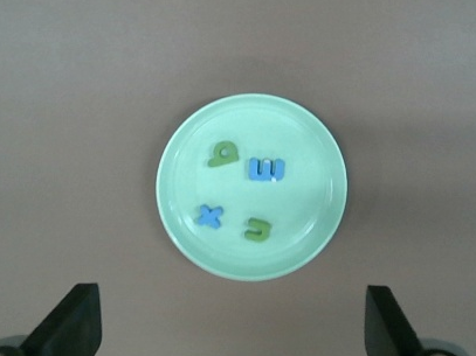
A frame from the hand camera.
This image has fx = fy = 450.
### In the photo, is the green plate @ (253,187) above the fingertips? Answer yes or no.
Yes

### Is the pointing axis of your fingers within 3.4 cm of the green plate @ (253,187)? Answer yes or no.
Yes

